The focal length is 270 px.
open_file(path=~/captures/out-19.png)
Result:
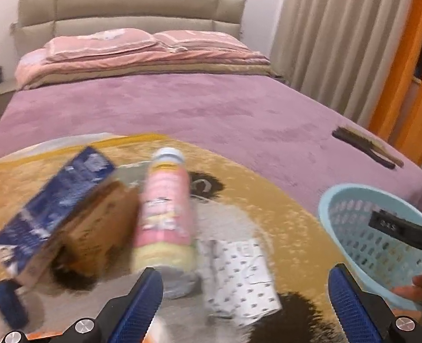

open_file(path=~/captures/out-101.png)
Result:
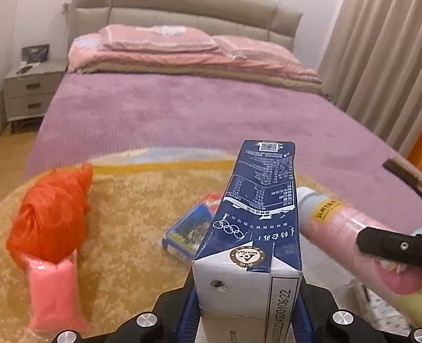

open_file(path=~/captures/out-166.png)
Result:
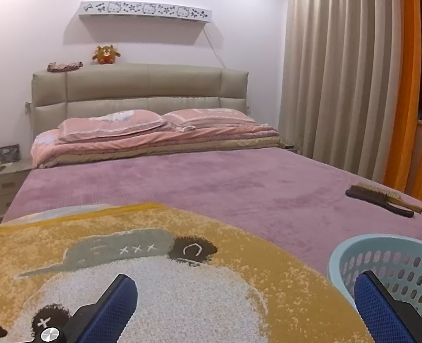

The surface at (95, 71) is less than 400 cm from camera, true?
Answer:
Yep.
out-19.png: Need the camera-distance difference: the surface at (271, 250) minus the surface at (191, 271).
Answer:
6.8 cm.
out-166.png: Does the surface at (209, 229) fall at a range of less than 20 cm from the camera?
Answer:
Nope.
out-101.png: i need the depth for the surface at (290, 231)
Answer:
10.1 cm.
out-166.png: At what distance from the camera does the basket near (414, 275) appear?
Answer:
34.3 cm.
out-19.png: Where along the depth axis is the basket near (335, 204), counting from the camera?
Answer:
39.3 cm.
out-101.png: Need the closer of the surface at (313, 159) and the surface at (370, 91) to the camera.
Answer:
The surface at (313, 159).
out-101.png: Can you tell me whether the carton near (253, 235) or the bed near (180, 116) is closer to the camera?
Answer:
The carton.
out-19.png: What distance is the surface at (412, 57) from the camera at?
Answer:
133.6 cm.
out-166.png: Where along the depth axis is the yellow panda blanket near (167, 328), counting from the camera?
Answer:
19.0 cm.
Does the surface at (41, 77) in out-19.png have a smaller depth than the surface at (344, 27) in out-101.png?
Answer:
Yep.
